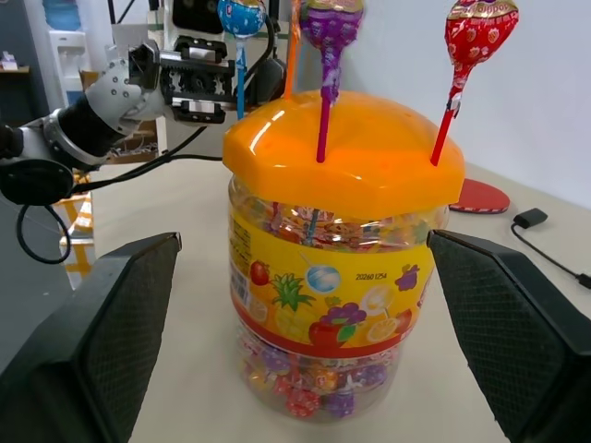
[INFO] 3D dist the domed orange lid near 343,153 to the spot at pixel 523,227: 49.8 cm
[INFO] range to the domed orange lid near 343,153: 16.1 cm
[INFO] camera-to-spot at pixel 253,379 distance: 25.9 cm
